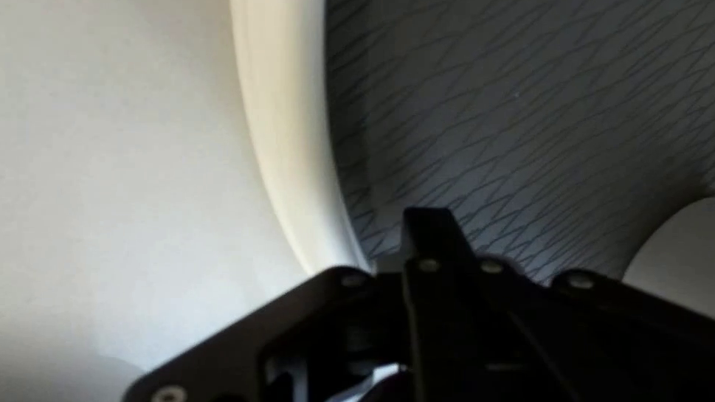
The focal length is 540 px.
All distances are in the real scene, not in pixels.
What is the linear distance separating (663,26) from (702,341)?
0.445 feet

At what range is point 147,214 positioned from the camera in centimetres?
16.0

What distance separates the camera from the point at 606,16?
0.183 meters

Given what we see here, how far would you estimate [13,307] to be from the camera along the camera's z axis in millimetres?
156

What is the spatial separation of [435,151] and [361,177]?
2.7 centimetres

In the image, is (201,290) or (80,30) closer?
(80,30)

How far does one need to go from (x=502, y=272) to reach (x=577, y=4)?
99 mm

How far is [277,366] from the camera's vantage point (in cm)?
9.7

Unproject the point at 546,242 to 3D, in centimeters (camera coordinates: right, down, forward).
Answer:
(8.1, 1.8, 24.0)

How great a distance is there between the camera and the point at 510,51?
0.173 metres

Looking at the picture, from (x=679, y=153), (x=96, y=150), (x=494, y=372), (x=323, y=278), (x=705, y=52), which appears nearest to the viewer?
(x=494, y=372)

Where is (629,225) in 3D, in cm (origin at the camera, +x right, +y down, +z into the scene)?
(12.8, 1.1, 26.4)

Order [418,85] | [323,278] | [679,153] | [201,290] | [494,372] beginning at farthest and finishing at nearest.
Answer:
[679,153]
[201,290]
[418,85]
[323,278]
[494,372]

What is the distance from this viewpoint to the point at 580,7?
176 mm

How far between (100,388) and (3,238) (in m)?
0.073

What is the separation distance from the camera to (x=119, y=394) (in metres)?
0.195

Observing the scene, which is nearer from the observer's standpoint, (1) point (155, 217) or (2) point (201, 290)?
(1) point (155, 217)

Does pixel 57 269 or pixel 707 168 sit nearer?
pixel 57 269

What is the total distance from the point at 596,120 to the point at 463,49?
75 millimetres

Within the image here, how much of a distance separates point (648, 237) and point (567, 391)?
0.223m

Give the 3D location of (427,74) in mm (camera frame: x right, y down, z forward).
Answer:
(21, -38, 164)

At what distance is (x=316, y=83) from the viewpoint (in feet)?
0.450

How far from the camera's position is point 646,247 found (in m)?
0.278
